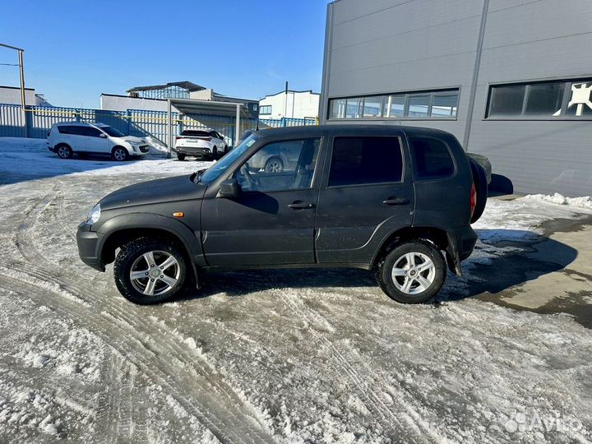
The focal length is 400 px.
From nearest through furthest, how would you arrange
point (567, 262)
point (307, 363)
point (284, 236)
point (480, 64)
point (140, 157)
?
point (307, 363) → point (284, 236) → point (567, 262) → point (480, 64) → point (140, 157)

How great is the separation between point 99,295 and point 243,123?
26.5 m

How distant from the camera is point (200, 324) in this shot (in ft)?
12.2

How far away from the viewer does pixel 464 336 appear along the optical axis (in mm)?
3629

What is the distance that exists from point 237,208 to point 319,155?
100 centimetres

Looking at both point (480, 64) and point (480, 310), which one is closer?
point (480, 310)

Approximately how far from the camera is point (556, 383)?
298cm

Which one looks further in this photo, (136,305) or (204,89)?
(204,89)

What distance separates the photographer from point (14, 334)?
3410 mm

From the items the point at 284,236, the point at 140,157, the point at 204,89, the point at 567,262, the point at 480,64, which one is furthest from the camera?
the point at 204,89

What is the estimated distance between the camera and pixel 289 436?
7.88 ft

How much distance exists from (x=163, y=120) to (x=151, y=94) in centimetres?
3450

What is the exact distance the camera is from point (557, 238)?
7.30 m

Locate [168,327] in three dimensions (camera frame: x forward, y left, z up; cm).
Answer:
(363, 116, -96)

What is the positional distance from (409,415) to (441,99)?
13626 mm

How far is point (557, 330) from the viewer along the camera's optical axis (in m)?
3.79

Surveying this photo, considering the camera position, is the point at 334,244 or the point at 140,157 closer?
the point at 334,244

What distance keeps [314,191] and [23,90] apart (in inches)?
1181

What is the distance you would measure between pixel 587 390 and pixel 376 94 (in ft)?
49.9

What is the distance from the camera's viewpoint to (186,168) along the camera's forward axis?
17797 millimetres

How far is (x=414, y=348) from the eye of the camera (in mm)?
3404

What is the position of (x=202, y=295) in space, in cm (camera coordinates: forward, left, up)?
(434, 102, -80)

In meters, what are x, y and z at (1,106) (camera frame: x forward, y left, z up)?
(25.77, 19.02, 7.46)
